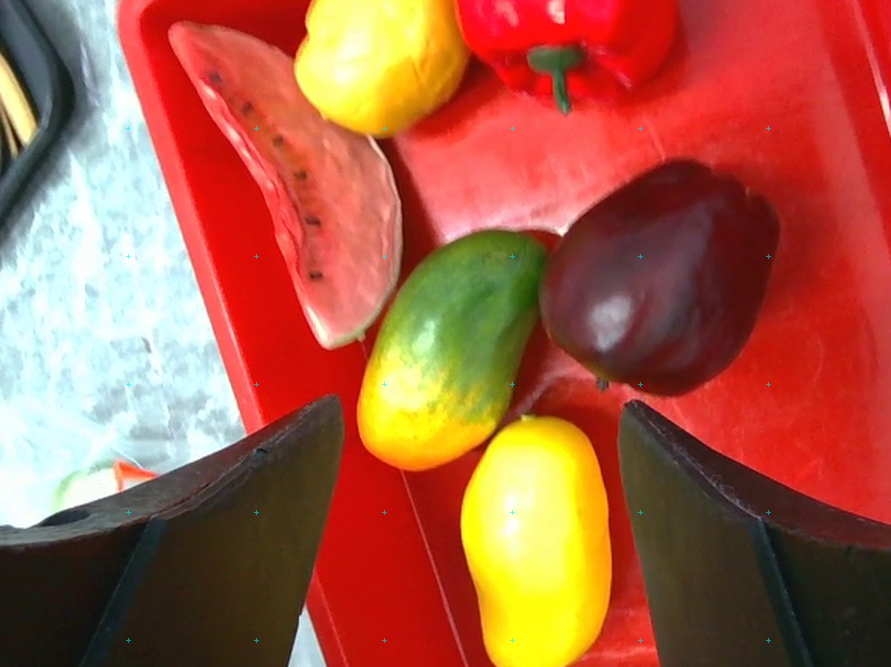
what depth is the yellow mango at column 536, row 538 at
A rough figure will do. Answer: 238 millimeters.
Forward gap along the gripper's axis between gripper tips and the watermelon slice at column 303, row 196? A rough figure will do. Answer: 130 millimeters.
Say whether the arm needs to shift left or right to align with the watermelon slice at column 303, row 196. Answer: Left.
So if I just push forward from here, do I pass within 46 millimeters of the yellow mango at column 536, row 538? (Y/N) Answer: N.
